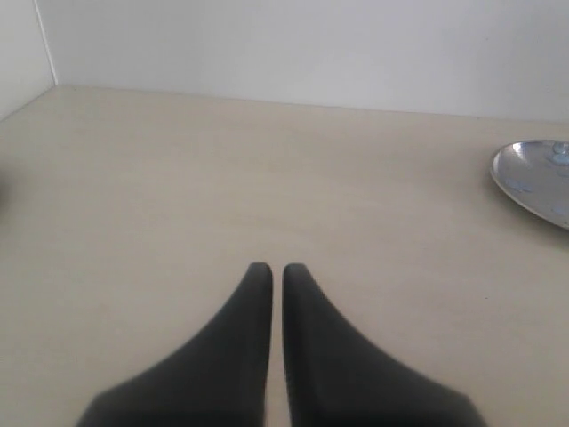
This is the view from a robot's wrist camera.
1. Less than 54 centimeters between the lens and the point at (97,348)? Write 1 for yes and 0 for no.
1
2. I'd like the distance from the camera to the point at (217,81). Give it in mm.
I'd say 693 millimeters.
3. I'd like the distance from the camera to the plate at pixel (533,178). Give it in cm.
It's 50.9 centimeters away.
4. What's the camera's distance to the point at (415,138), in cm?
59.2 centimeters from the camera.
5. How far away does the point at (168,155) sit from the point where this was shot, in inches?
The depth is 21.3 inches.
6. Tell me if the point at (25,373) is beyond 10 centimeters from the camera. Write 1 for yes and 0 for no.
1
